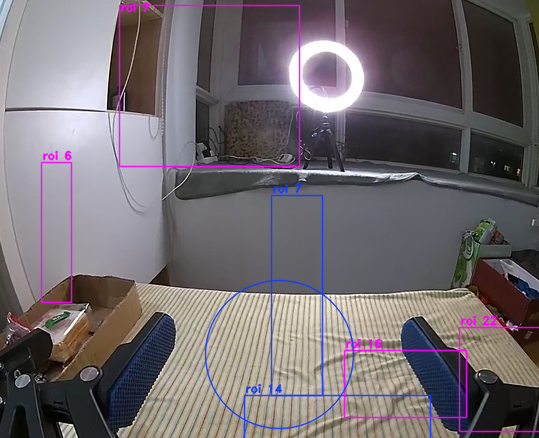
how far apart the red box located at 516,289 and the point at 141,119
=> 47.9 in
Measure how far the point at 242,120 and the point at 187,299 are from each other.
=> 48.7 in
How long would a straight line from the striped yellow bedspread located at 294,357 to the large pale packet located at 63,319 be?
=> 13.4 in
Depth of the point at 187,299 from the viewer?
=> 18.7 in
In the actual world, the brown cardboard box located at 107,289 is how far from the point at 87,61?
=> 19.3 in
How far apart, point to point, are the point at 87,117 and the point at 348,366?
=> 26.9 in
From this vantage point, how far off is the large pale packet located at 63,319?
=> 11.5 in
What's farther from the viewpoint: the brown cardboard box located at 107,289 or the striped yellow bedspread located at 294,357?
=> the brown cardboard box
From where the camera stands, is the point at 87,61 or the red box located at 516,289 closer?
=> the point at 87,61
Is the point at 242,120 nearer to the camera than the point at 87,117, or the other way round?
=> the point at 87,117
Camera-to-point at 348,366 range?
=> 12.3 in
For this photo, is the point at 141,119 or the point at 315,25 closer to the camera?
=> the point at 141,119
